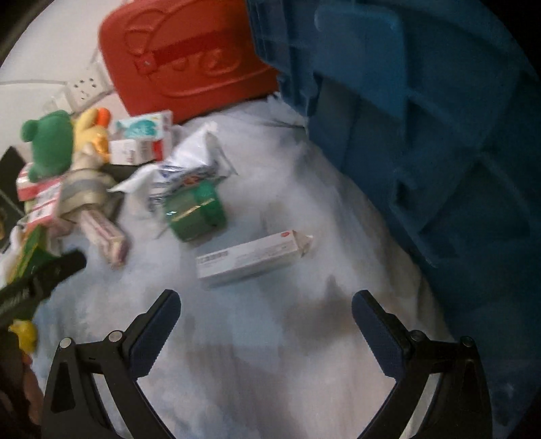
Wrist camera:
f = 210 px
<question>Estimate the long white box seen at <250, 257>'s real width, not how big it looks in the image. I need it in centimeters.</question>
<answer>roughly 2.2 cm</answer>
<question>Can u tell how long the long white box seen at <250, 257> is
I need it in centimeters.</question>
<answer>roughly 8.6 cm</answer>
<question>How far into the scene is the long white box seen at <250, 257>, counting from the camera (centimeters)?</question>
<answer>roughly 14.1 cm</answer>
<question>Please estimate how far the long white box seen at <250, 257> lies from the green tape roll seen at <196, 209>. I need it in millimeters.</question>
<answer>roughly 50 mm</answer>
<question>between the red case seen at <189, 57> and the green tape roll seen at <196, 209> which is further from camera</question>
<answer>the red case</answer>
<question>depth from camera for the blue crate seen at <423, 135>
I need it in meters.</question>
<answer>roughly 0.047 m</answer>
